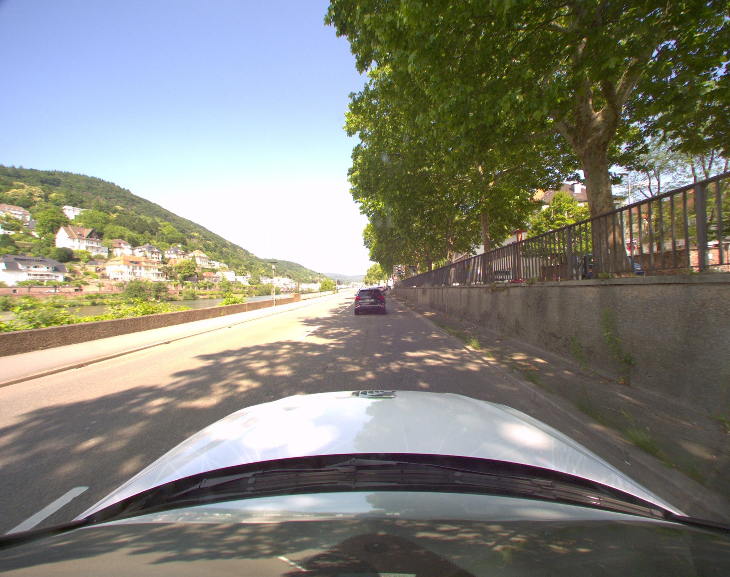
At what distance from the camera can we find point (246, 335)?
9.47 metres

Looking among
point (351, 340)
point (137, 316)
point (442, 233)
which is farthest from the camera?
point (442, 233)

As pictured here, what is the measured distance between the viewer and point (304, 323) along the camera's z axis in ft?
39.9

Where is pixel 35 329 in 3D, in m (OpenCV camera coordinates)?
(-9.78, 1.23, 8.00)

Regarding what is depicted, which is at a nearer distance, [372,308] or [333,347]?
[333,347]

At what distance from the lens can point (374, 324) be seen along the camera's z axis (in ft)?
36.8

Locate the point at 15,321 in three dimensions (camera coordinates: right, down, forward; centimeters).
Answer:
(-1130, 108, 870)

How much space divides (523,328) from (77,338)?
13.4 meters

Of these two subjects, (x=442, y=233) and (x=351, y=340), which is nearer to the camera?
(x=351, y=340)

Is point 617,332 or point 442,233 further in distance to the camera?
point 442,233

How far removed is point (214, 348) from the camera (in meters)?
7.65

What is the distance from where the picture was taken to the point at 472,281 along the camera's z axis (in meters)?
10.0

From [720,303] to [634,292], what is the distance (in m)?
0.89

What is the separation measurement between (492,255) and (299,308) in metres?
19.2

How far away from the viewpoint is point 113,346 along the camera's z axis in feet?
27.3

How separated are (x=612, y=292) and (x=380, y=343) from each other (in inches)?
192

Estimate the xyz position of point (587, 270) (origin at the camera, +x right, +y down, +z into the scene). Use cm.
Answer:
(365, -27, 460)

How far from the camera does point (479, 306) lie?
29.5 feet

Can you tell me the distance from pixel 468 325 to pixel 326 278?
189 feet

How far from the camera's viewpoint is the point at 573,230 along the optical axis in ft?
16.3

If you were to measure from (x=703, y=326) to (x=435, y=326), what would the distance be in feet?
23.9

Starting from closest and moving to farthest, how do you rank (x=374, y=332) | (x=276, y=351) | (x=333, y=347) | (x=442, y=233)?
1. (x=276, y=351)
2. (x=333, y=347)
3. (x=374, y=332)
4. (x=442, y=233)

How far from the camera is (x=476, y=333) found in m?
8.05
